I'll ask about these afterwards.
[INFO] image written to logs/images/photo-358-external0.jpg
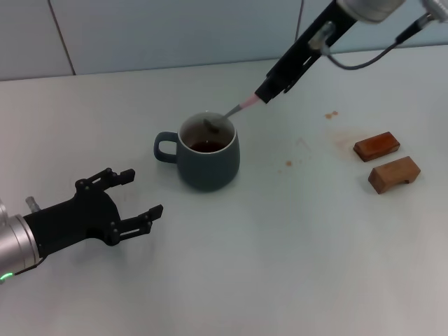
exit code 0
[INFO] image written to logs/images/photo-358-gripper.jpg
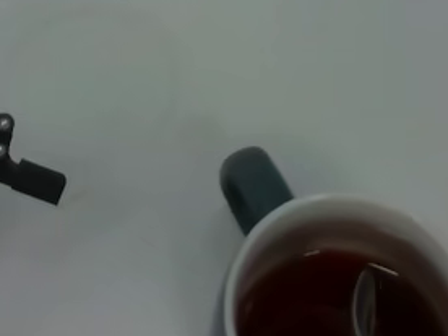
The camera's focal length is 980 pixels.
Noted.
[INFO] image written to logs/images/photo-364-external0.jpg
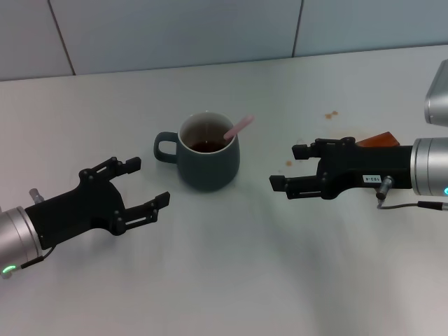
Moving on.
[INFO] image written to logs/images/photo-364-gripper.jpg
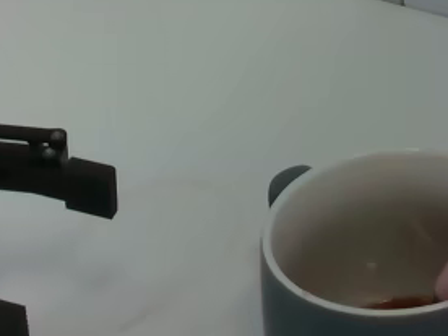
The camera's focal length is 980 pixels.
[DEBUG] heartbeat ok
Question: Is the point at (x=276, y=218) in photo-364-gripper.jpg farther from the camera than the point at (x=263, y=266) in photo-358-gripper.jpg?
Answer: No

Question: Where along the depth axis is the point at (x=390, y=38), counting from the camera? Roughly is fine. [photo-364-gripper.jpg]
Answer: Approx. 56 cm

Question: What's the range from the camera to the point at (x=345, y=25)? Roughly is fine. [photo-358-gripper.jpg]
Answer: Approx. 45 cm

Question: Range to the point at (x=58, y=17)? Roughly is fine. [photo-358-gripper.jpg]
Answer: Approx. 46 cm

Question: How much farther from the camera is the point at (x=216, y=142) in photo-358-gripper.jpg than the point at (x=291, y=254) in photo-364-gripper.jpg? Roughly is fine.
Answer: 12 cm

